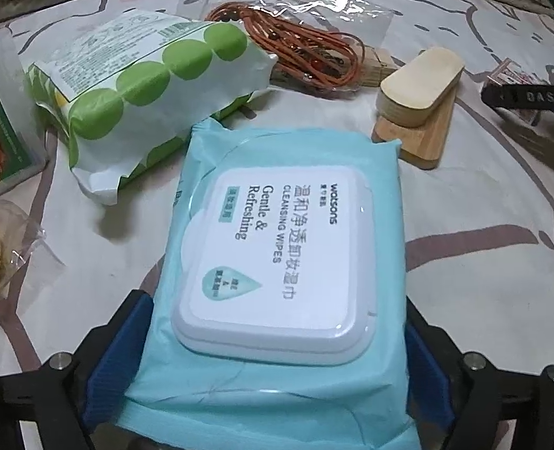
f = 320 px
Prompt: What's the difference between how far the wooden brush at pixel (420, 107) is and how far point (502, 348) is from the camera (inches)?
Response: 2.5in

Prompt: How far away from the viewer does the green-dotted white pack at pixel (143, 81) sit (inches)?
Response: 5.0in

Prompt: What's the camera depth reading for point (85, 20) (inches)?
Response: 12.2in

